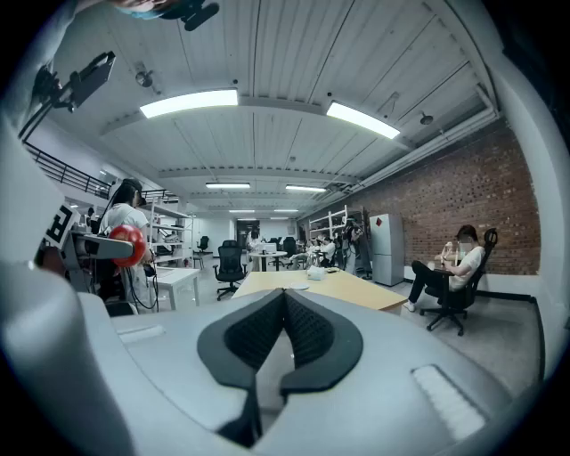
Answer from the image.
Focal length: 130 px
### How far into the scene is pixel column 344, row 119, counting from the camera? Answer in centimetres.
133.0 cm

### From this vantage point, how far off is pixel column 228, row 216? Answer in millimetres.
5498 mm

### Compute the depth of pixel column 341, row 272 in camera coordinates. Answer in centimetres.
125.8 cm

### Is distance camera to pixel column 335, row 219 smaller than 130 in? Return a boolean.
false

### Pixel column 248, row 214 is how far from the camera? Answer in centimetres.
543.9 cm

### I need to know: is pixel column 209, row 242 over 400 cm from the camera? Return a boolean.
true

